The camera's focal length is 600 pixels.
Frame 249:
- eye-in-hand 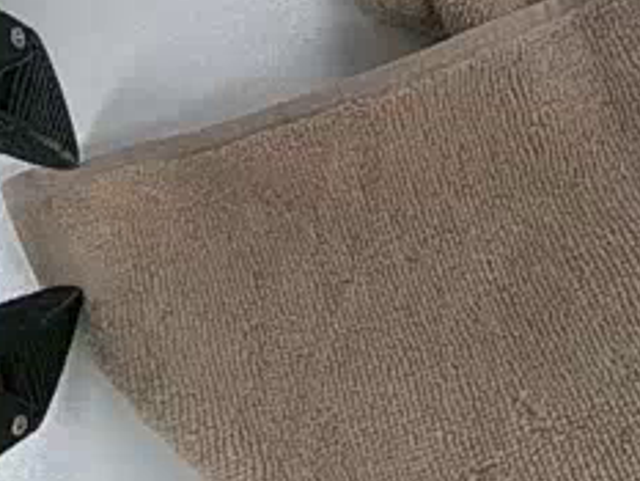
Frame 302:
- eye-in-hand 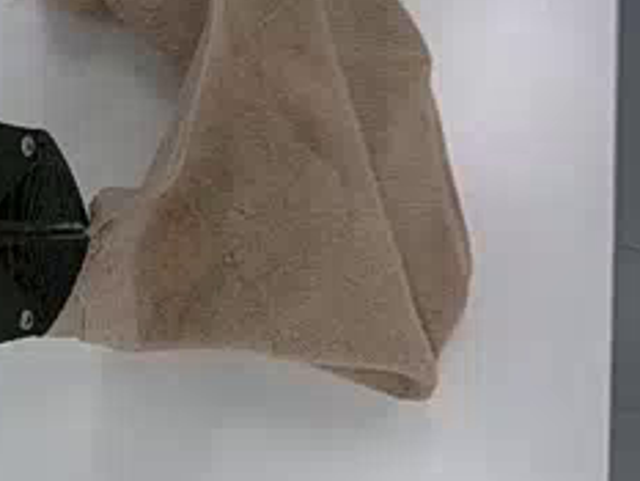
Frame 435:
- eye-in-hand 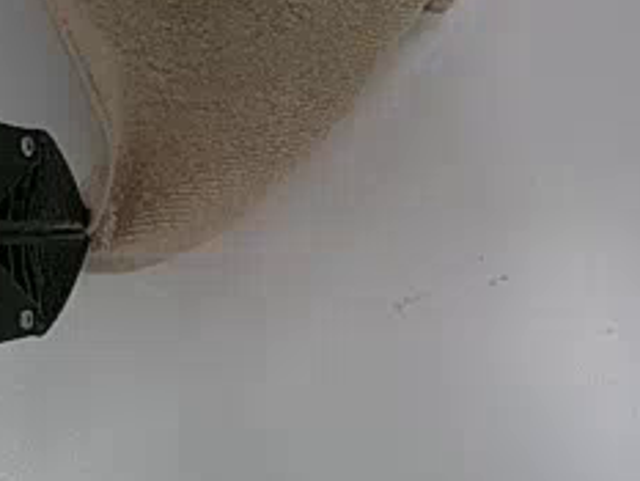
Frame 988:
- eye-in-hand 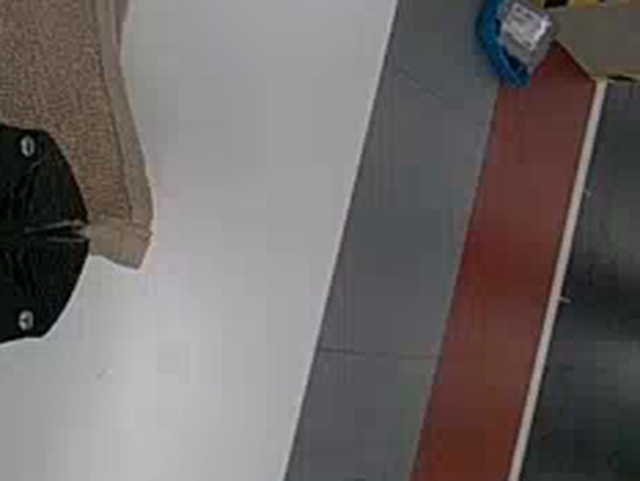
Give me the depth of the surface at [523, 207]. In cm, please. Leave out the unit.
241.9
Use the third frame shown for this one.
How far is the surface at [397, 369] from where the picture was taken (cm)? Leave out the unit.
27.8
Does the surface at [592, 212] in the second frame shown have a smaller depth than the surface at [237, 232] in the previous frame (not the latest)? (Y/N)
N
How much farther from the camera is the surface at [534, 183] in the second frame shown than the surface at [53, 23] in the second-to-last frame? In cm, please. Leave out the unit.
16.6
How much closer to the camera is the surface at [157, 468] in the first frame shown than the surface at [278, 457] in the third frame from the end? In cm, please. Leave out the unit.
12.5
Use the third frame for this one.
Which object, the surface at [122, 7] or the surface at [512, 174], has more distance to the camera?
surface at [512, 174]
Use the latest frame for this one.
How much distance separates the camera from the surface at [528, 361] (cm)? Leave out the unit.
267.4
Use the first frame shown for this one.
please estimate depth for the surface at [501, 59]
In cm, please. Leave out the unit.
19.6
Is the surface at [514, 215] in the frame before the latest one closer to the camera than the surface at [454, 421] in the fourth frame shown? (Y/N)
Y
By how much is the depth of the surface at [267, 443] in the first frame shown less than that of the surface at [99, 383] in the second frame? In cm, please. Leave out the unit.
12.4
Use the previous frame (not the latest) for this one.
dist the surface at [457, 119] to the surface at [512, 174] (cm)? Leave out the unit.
4.0
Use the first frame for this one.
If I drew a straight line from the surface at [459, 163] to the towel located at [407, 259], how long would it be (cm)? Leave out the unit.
3.6
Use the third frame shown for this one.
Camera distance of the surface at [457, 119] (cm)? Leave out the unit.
31.2
